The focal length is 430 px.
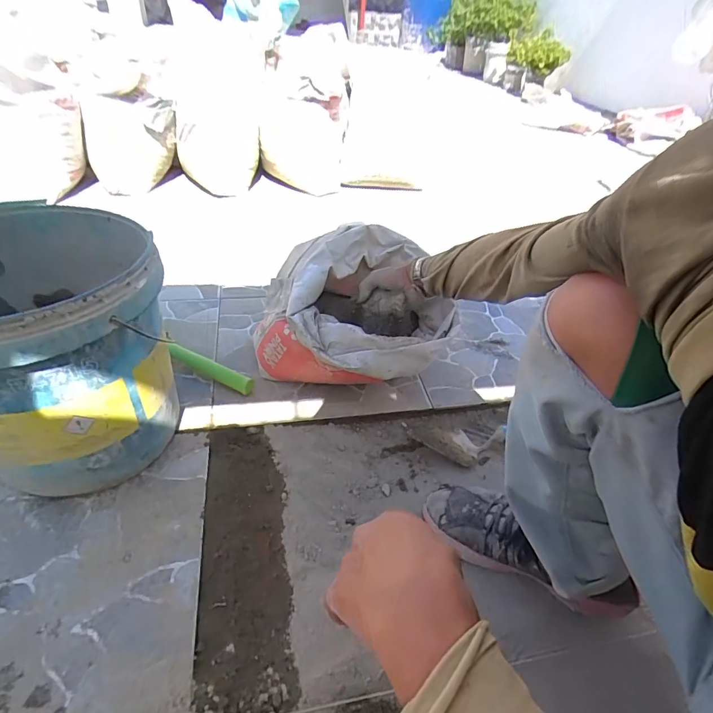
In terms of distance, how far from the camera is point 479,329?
3.503 feet

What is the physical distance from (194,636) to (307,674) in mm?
141

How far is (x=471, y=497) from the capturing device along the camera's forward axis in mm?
659

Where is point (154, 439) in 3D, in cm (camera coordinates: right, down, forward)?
(-30.8, 12.7, 65.5)

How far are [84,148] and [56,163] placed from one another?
99 mm

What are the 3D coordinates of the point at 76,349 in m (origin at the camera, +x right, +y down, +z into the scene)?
(-0.312, -0.008, 0.479)

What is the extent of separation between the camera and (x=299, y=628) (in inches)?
21.15

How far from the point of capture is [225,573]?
572 mm

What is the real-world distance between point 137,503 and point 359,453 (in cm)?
35.1

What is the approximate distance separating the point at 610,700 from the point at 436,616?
1.558 feet

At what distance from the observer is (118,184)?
137.7 centimetres

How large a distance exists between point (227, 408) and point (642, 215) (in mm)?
689

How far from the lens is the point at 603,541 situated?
0.507m

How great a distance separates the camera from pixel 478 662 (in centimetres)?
20.2

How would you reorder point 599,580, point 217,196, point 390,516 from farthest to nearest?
point 217,196 > point 599,580 > point 390,516

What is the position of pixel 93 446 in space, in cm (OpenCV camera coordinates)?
(-35.3, 12.1, 57.6)

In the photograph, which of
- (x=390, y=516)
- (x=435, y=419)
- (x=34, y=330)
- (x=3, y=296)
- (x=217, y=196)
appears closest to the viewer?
(x=390, y=516)

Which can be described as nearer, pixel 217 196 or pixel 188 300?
pixel 188 300

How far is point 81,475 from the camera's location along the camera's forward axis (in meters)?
0.593

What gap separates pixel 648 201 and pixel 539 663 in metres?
0.536

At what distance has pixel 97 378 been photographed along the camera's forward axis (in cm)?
51.9

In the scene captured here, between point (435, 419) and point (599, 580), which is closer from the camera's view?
point (599, 580)

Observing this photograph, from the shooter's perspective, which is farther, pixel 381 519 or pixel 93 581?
pixel 93 581
